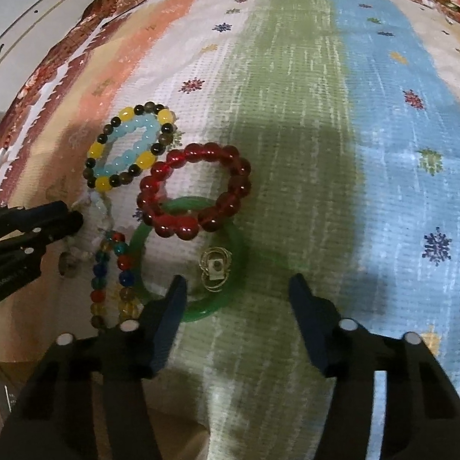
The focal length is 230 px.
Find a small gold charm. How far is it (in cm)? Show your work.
Position in the image: (215, 260)
Edges: (211, 291), (217, 246)
Size in pixels = √((217 − 211)² + (291 − 246)²) = 45 px
Real size ≈ 2.6 cm
Depth = focal length × real size / size in pixels = 230 × 2.6 / 45 = 13.3 cm
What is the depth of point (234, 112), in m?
0.157
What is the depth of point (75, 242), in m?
0.153
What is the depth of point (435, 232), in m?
0.103
